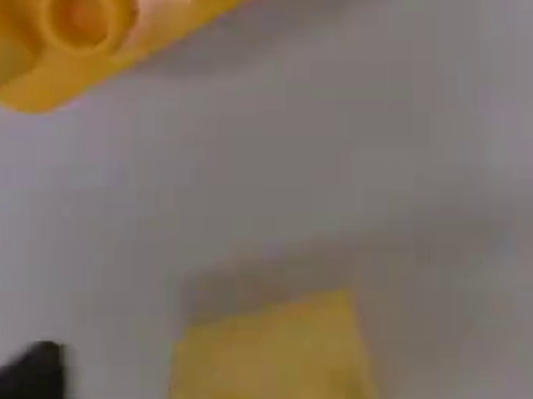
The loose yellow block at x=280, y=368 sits 0.006 m from the gripper's fingertips.
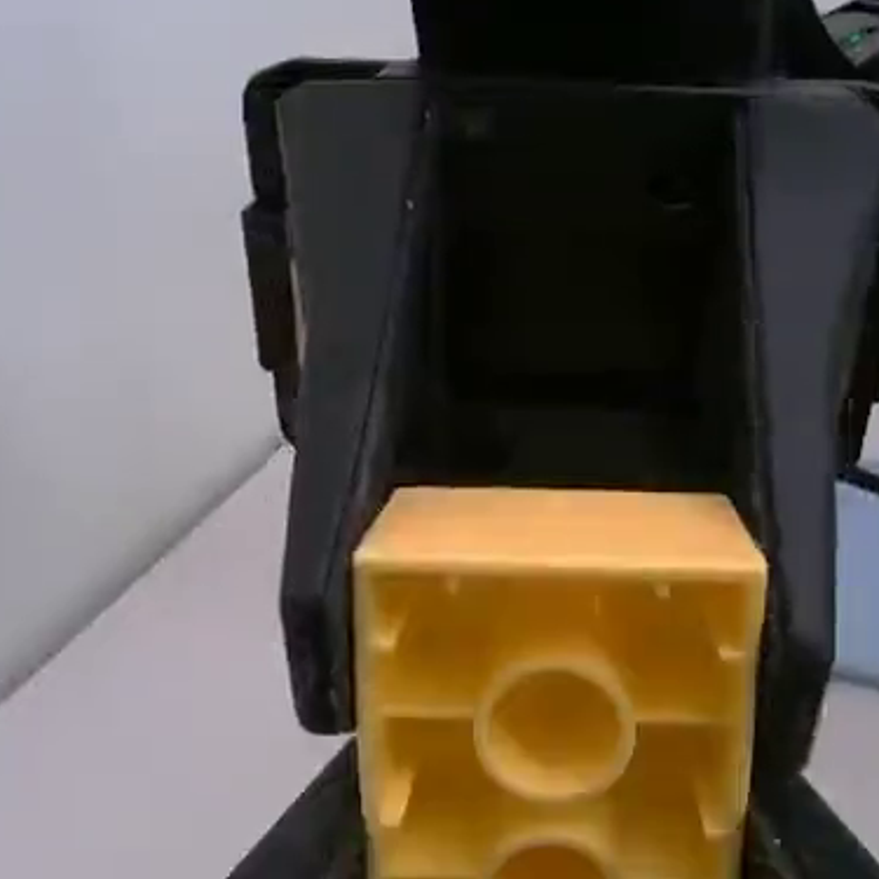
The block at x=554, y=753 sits 0.021 m from the gripper's fingertips.
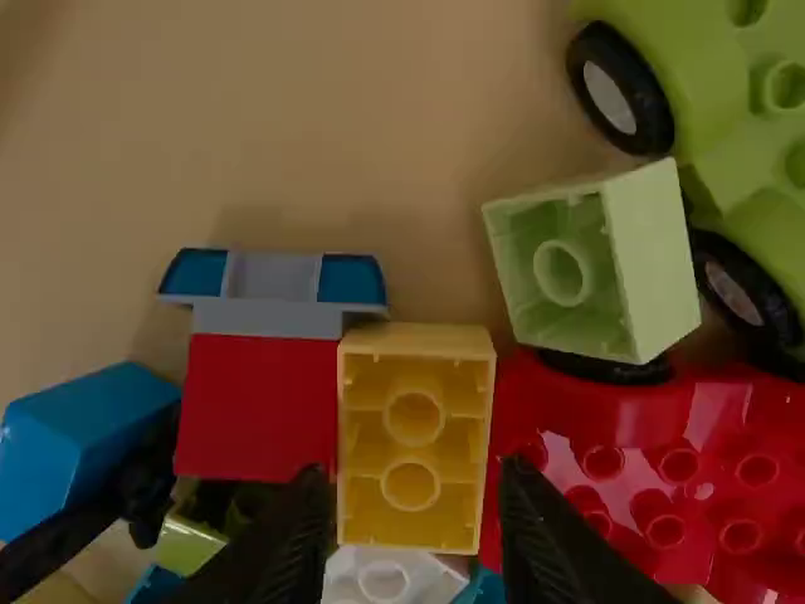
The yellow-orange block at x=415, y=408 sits 0.016 m from the gripper's fingertips.
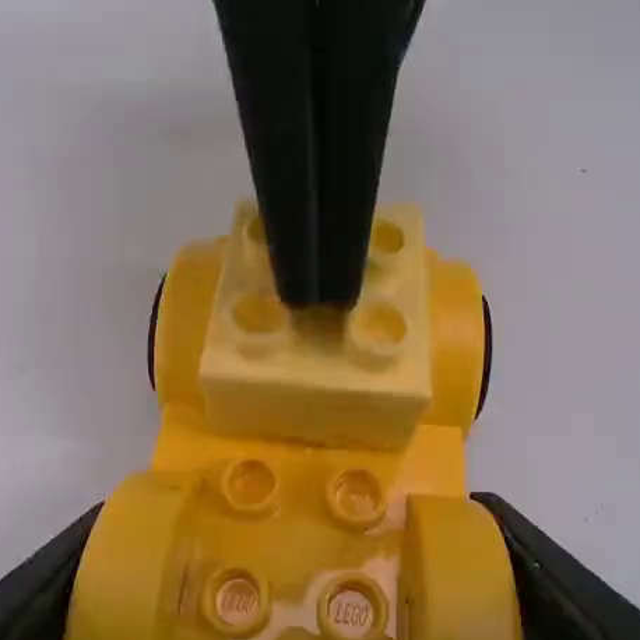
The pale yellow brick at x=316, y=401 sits 0.031 m from the gripper's fingertips.
